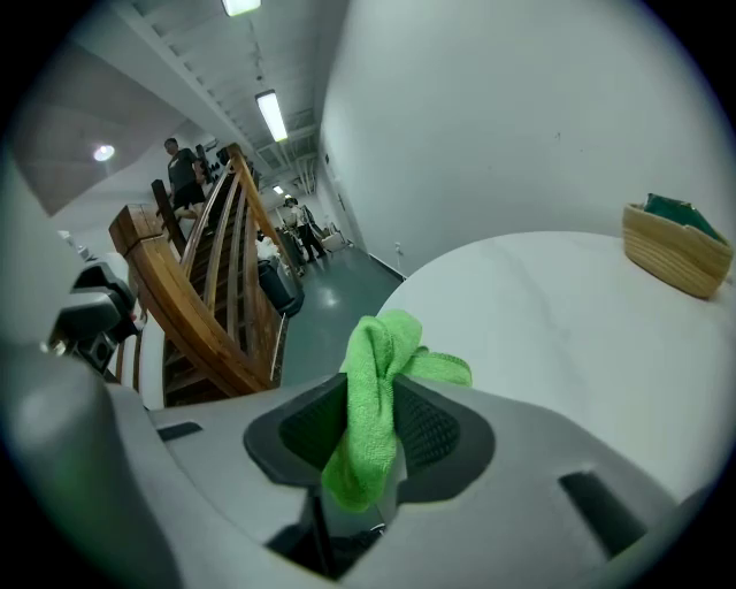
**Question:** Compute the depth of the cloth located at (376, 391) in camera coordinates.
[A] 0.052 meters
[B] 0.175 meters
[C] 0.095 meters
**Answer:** C

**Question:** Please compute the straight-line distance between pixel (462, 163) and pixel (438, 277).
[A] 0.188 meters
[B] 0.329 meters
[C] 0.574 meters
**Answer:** C

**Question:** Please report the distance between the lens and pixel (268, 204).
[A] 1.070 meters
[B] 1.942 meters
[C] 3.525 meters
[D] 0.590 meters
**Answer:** C

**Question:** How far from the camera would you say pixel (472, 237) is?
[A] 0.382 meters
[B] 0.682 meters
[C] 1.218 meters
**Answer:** B

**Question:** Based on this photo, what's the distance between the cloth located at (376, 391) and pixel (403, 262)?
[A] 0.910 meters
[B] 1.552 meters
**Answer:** B

